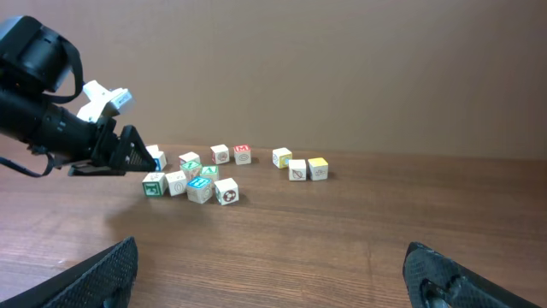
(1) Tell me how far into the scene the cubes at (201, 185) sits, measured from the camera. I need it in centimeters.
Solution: 44.7 cm.
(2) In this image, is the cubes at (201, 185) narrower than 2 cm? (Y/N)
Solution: N.
